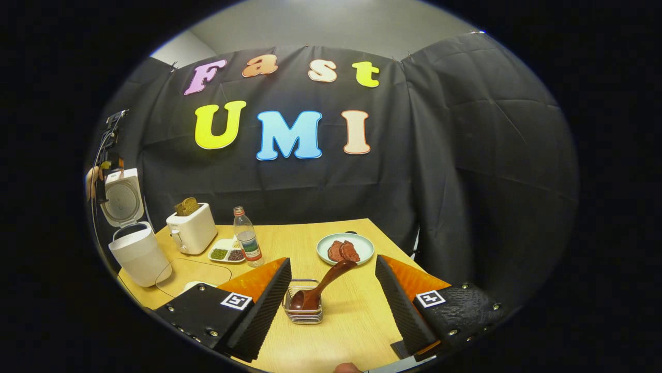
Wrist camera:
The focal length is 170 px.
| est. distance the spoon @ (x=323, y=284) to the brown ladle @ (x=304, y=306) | 7.1 cm. |
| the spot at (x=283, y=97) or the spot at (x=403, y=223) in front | The spot at (x=283, y=97). |
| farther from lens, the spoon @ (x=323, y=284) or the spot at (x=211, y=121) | The spot at (x=211, y=121). |
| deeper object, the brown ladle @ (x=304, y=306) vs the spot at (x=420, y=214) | The spot at (x=420, y=214). |
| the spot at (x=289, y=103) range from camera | 81.0 cm. |
